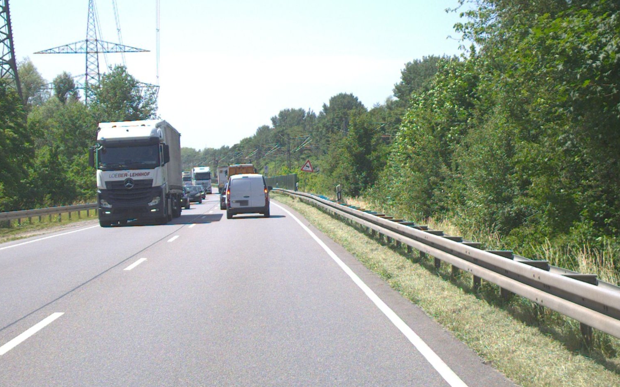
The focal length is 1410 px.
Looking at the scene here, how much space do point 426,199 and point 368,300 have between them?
23464mm

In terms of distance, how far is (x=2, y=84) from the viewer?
256ft

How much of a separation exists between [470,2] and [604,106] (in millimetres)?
6407

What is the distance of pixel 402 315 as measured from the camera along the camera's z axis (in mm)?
15792

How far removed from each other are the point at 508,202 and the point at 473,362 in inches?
763

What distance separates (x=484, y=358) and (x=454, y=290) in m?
6.28

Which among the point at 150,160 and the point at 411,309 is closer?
the point at 411,309

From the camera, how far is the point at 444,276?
20560 mm

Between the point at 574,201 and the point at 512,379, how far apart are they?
1523 centimetres

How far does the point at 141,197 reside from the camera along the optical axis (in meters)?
52.9

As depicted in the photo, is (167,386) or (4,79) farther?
(4,79)

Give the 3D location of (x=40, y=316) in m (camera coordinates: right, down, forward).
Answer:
(-2.96, 1.35, 15.49)

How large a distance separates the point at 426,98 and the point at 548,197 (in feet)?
54.8

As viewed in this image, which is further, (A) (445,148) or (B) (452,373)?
(A) (445,148)

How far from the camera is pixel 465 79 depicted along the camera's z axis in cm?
4128

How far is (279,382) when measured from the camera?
10577 mm

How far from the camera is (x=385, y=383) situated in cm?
1063

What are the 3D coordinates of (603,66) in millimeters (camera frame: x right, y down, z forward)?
(3855, -1664, 18633)

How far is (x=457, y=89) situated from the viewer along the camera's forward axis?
42424mm

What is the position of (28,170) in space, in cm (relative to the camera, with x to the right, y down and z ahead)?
(-1551, -126, 7751)

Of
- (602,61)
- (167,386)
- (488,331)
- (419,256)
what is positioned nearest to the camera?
(167,386)

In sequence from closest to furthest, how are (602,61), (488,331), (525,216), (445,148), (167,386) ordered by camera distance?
1. (167,386)
2. (488,331)
3. (602,61)
4. (525,216)
5. (445,148)

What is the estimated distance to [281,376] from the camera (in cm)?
1096
